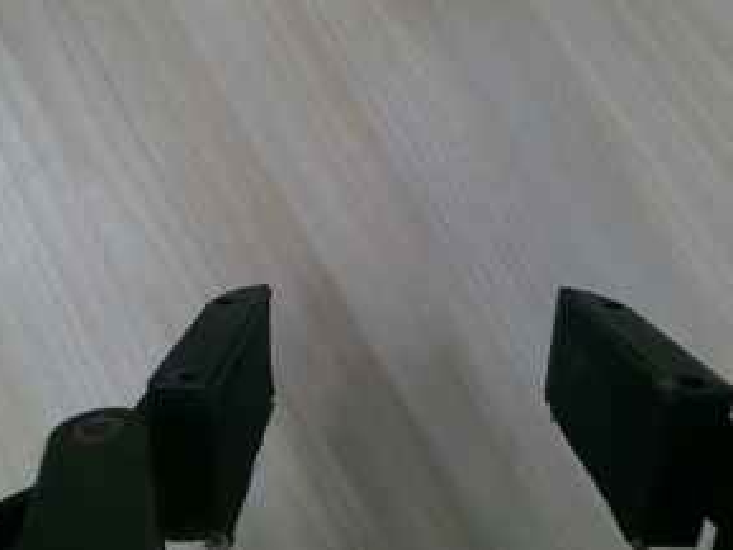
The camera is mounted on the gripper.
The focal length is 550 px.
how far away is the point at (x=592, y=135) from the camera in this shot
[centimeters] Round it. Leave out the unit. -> 14
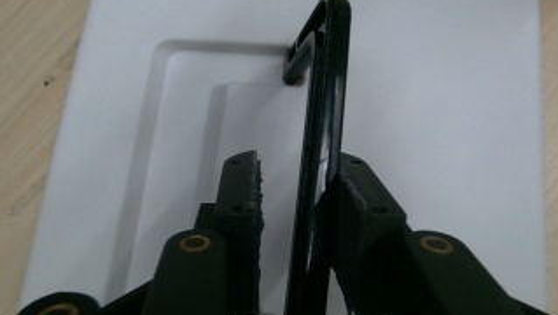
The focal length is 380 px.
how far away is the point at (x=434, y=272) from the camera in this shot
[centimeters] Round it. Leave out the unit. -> 6
